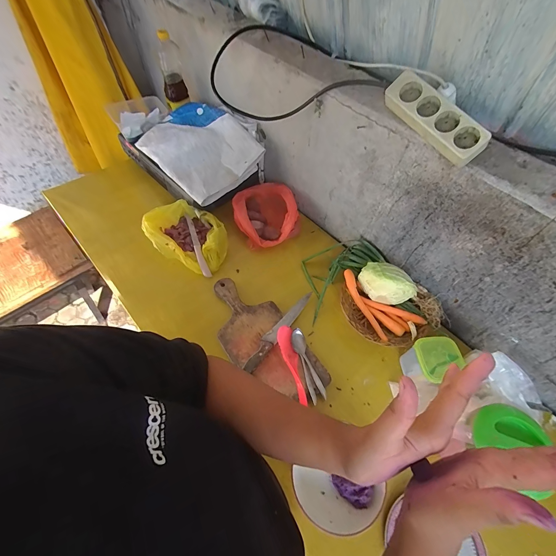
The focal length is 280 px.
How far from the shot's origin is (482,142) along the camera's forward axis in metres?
0.47

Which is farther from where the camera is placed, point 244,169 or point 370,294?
point 244,169

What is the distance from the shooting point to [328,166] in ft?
2.49

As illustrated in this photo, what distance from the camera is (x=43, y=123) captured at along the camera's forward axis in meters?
1.10

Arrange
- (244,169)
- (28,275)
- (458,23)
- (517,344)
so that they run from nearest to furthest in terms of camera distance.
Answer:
(458,23)
(517,344)
(244,169)
(28,275)

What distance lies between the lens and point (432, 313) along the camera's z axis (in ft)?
2.37

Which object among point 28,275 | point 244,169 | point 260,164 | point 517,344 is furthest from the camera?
point 28,275

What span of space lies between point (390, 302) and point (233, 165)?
603 millimetres

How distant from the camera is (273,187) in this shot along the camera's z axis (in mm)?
920

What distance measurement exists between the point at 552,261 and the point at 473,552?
546mm

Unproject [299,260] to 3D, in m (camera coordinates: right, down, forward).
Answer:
(0.065, -0.052, 0.840)

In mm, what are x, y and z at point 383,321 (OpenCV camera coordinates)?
(275, 113, 737)

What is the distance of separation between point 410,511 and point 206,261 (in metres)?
0.69

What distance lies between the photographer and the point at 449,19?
18.21 inches

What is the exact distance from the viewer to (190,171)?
33.51 inches

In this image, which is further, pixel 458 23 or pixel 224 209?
pixel 224 209

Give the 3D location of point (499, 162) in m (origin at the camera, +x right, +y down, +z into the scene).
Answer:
(0.385, -0.200, 0.490)

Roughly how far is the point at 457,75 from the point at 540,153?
0.21 metres

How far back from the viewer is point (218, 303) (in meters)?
0.76

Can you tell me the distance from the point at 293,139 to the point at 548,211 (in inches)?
23.75

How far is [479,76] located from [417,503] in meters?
0.64

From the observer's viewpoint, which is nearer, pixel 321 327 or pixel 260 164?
pixel 321 327

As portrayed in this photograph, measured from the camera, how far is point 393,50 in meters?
0.58
